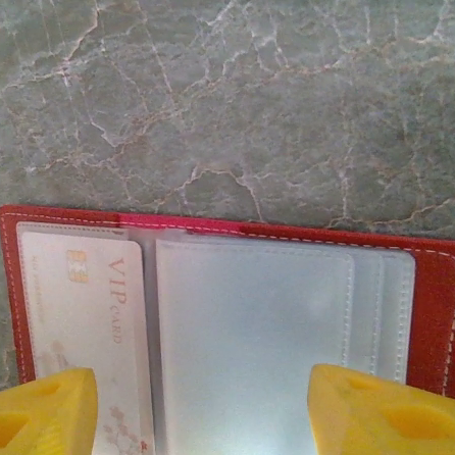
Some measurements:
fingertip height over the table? 34 mm.
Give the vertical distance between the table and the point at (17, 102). 0 mm.
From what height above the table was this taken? 108 mm.
